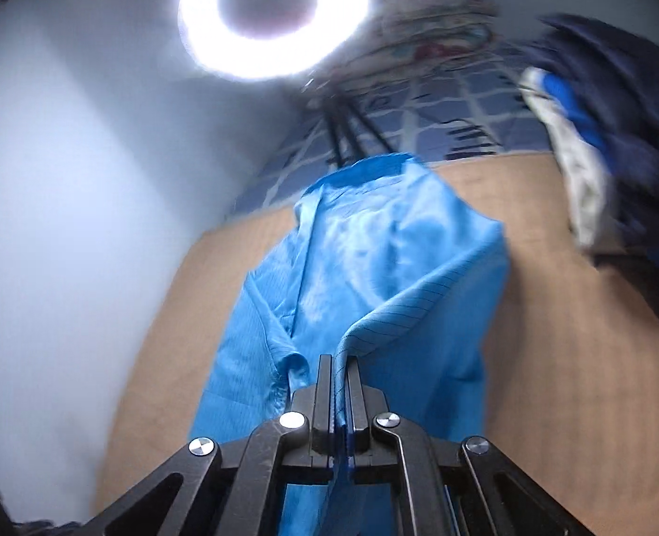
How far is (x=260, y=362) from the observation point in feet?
0.873

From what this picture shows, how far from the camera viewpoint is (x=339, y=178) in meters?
0.397

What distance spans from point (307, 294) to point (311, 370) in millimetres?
84

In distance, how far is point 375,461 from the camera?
0.210 feet

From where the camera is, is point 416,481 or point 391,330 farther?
point 391,330

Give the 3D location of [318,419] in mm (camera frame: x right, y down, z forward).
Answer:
(-3, 43, 77)

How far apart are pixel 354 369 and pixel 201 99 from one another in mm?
767

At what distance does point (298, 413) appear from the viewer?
0.077 meters

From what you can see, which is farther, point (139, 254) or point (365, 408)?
point (139, 254)

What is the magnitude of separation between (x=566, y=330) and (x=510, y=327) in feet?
0.144

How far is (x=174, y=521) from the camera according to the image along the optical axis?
0.036 m

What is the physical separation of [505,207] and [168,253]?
22.97 inches

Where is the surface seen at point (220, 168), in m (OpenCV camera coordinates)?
(-0.270, -0.251, 0.674)

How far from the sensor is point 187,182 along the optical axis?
1.946ft

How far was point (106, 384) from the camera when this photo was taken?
390mm

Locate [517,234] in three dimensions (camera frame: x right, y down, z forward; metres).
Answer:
(0.163, -0.032, 0.219)

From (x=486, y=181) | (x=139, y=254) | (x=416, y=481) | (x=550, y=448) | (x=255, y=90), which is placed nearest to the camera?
(x=416, y=481)

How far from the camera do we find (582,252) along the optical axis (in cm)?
17.4

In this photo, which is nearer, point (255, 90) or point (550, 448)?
point (550, 448)

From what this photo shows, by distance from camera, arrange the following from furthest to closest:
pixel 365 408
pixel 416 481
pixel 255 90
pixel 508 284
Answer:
pixel 255 90 → pixel 508 284 → pixel 365 408 → pixel 416 481

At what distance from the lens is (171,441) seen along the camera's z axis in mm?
259

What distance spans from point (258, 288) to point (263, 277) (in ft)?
0.053

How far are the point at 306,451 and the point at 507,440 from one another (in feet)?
0.474
